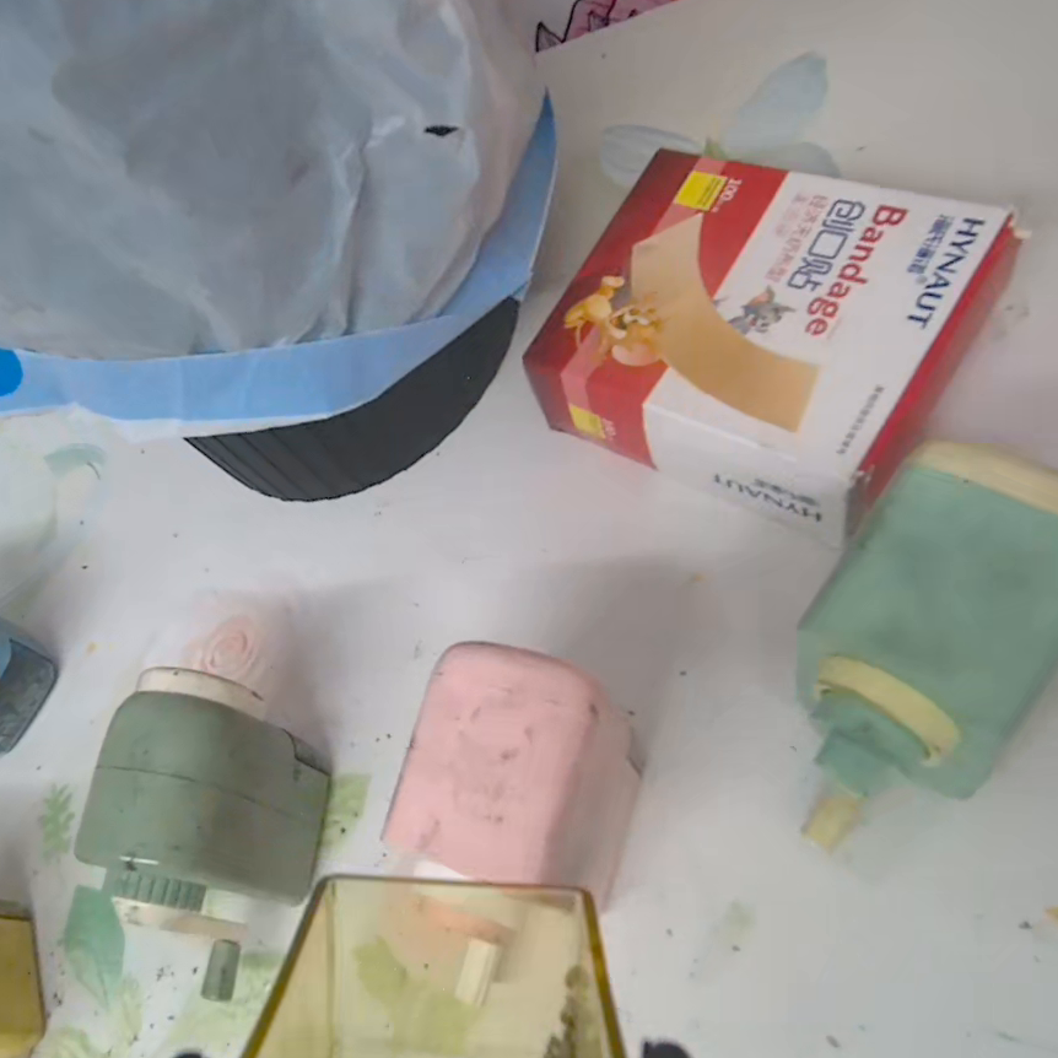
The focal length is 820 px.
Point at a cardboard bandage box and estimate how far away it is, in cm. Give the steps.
Pixel: (772, 328)
Edge pixels: (590, 254), (948, 382)
Apparent size = sqrt((948 - 590)^2 + (382 - 254)^2) = 380 px
Physical size: about 13.2 cm
Distance = focal length * physical size / apparent size = 820 * 13.2 / 380 = 28.5 cm
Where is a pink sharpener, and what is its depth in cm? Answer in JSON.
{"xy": [509, 762], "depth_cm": 22.7}
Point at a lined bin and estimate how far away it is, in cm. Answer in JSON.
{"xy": [156, 162], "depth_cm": 21.8}
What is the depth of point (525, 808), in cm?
22.2
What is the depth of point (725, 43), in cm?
39.1
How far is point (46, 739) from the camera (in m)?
0.410
